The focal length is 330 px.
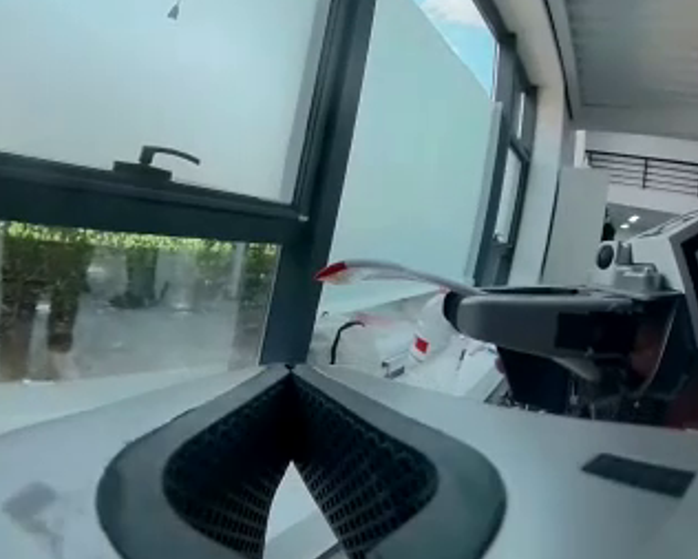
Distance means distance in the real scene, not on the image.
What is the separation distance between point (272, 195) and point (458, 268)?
5.211 ft

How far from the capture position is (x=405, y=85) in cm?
115.6

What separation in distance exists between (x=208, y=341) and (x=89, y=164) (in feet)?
1.81

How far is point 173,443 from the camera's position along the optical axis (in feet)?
0.22

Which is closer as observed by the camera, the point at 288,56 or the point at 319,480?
the point at 319,480

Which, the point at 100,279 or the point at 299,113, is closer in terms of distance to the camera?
the point at 100,279

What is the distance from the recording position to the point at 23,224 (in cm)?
41.2

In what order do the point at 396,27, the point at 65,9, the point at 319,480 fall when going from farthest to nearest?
the point at 396,27 > the point at 65,9 > the point at 319,480

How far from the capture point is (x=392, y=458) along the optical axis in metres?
0.08

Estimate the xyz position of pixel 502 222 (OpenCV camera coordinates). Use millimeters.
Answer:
(1223, -414, 2585)

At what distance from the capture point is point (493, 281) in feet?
8.59

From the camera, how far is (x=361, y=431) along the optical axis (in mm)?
87

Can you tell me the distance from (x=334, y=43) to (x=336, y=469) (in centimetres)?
92.4

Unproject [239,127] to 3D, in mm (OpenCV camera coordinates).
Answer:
(-251, -354, 693)

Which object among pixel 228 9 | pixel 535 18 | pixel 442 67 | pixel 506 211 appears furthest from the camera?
pixel 506 211

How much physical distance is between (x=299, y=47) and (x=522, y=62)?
2452 mm

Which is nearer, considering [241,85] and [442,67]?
[241,85]

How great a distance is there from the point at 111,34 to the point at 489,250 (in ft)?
7.62

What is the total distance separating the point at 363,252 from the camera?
1.24 metres

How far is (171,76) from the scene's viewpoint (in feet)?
1.72

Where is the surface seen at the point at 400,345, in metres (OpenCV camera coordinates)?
(0.239, 0.306, 1.583)

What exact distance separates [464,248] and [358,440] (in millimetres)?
2200

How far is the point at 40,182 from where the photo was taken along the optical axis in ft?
1.23
